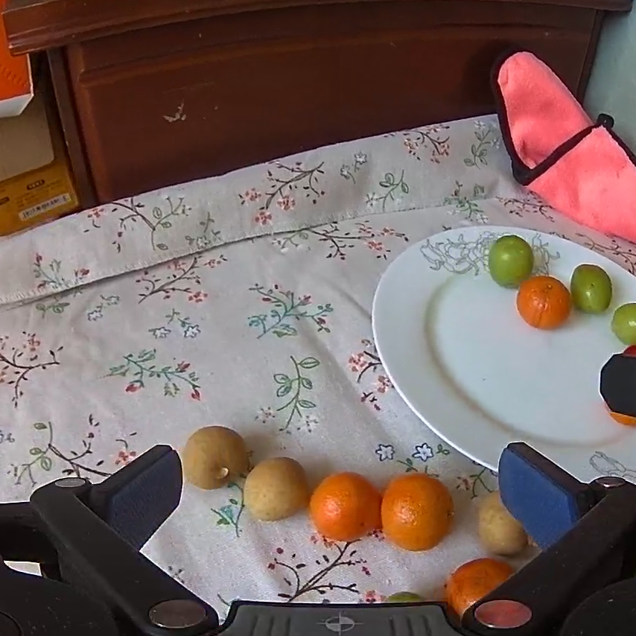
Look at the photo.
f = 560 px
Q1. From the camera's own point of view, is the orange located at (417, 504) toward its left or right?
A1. Right.

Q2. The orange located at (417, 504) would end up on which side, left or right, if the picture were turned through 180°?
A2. Left.

